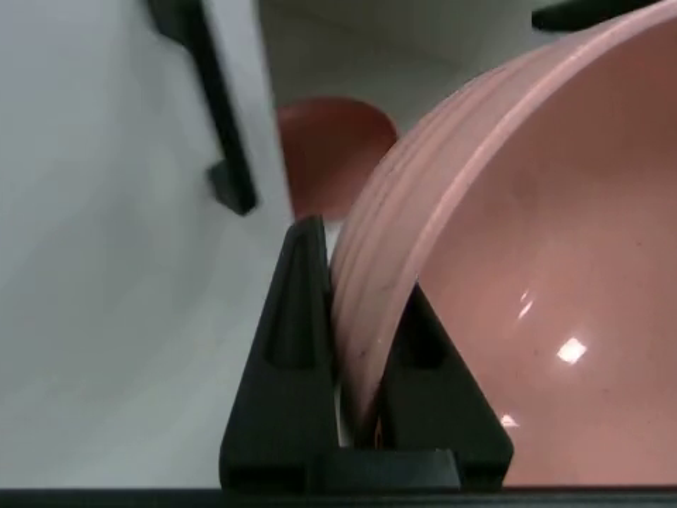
How much farther from the viewer is the red plate at (332, 141) than the surface at (617, 378)? A rough figure will do. Answer: 30 centimetres
closest to cam between the surface at (607, 267) and the surface at (597, 92)? Answer: the surface at (597, 92)
the camera and the surface at (114, 343) less than 10 centimetres apart? Reply YES or NO. Answer: NO
